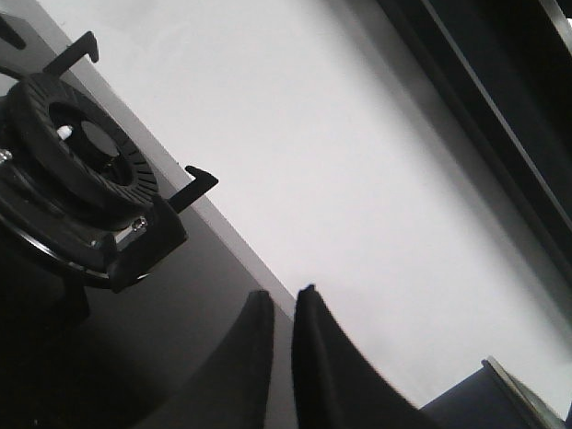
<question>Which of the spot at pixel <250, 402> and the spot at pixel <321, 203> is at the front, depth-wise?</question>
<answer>The spot at pixel <250, 402></answer>
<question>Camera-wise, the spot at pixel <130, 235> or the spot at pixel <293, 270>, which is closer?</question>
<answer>The spot at pixel <130, 235></answer>
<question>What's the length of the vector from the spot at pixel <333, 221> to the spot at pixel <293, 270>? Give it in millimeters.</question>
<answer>Around 87 millimetres</answer>
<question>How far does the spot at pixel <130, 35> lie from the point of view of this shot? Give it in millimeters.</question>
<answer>Around 526 millimetres</answer>
